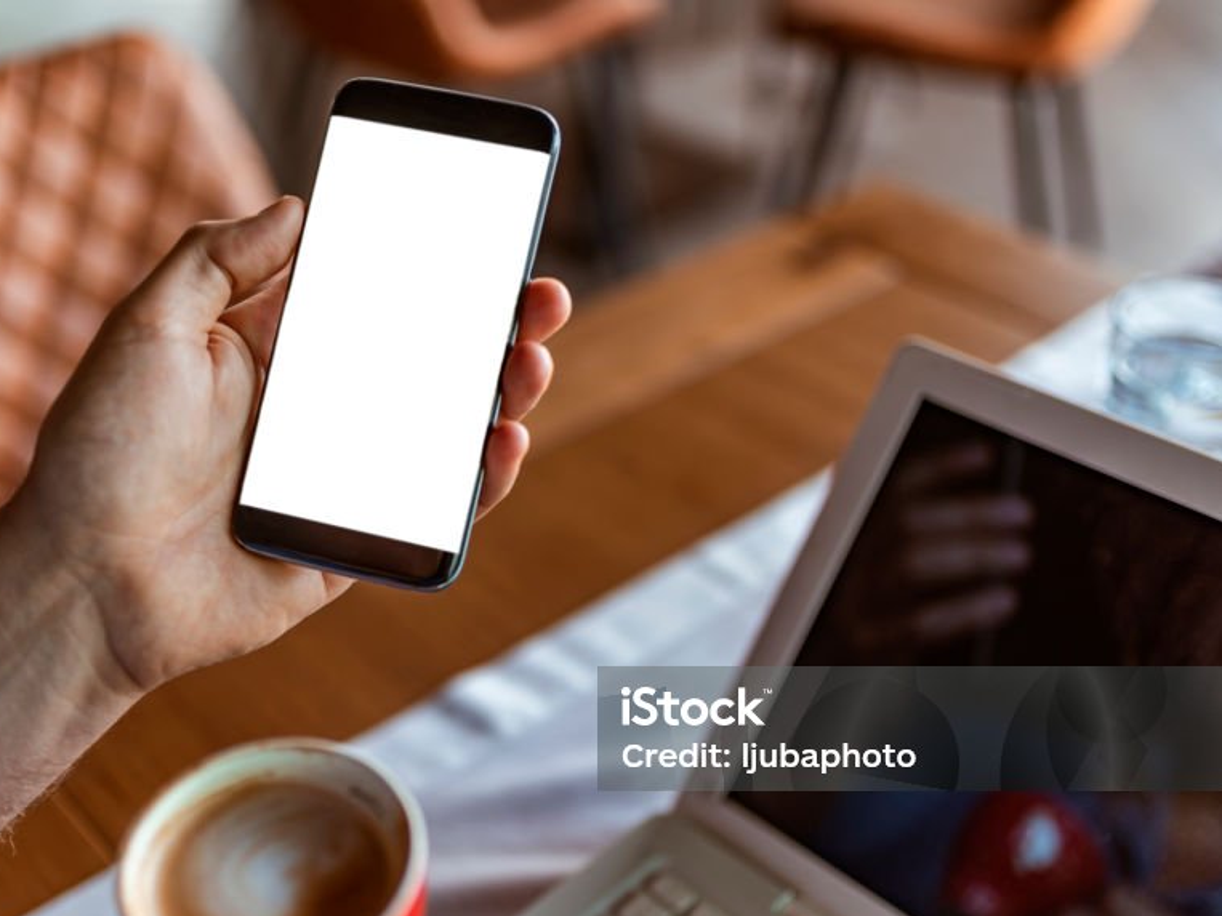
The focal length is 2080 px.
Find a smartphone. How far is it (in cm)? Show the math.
Location: (394, 335)
Edges: (337, 570), (458, 93)
Span in the image = sqrt((458 - 337)**2 + (570 - 93)**2) = 492 px
Physical span ~ 14.8 cm
Distance = focal length * physical span / span in the image = 2080 * 14.8 / 492 = 62.6 cm
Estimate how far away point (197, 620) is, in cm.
61.9
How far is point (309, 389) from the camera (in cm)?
63.3
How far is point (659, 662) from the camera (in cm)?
73.7
